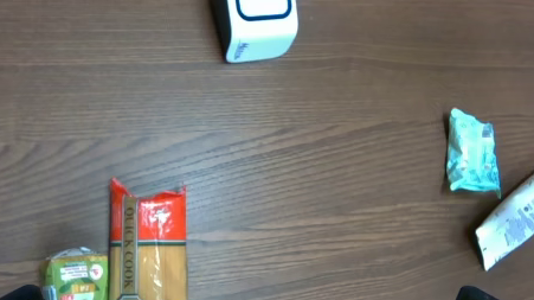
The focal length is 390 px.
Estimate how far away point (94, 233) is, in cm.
41.3
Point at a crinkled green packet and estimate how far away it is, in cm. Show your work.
Location: (473, 164)
Opposite edges: (473, 116), (473, 190)
Apparent size = 190 - 116 = 74 px
True size ≈ 11.5 cm
Distance from the camera = focal length * true size / apparent size = 390 * 11.5 / 74 = 60.6 cm
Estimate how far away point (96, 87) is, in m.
0.444
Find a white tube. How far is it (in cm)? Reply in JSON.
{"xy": [515, 219], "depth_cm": 55.5}
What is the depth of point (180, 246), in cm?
40.0
